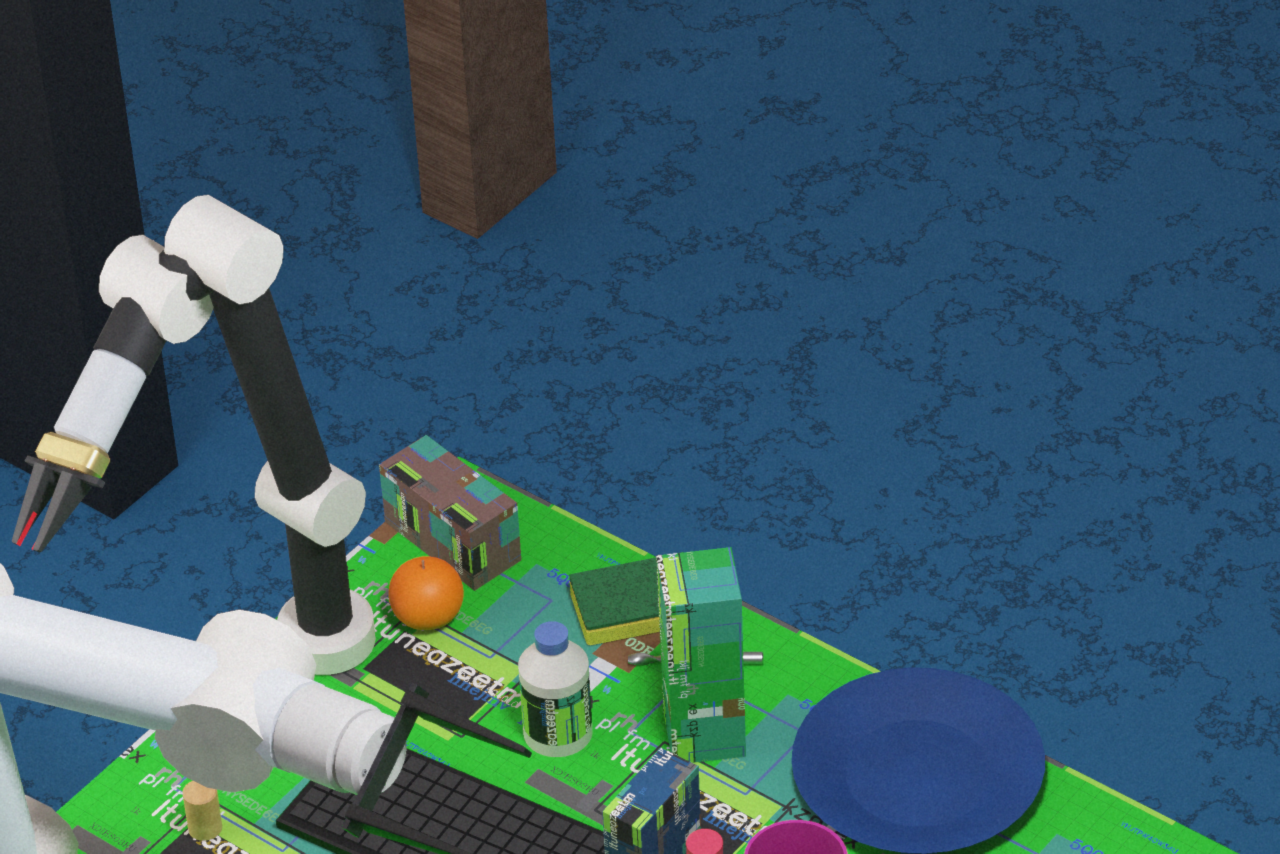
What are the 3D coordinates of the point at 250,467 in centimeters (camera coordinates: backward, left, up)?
(-529.6, 47.4, -4.9)

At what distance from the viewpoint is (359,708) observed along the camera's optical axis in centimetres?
345.8

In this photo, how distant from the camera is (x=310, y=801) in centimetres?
387.3

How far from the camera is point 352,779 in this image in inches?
135.29

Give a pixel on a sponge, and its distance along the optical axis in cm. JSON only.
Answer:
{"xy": [617, 601], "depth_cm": 403.1}

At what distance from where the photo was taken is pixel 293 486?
386.2 centimetres

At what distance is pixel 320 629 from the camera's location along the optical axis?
3.993 m

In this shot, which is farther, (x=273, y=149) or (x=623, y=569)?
(x=273, y=149)

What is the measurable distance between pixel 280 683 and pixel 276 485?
43.2cm

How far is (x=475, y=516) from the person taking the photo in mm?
4048

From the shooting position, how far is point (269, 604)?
5.121 m

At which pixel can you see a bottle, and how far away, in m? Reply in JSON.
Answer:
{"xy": [555, 693], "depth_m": 3.869}

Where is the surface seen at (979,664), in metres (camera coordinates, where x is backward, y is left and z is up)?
(-5.008, -0.390, -0.273)

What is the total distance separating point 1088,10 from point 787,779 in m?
2.246

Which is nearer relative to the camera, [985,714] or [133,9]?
[985,714]

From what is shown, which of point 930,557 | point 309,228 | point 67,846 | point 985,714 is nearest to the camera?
point 67,846

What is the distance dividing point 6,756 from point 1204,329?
2286mm

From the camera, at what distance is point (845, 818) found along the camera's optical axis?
151.12 inches

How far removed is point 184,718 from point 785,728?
2.211 ft
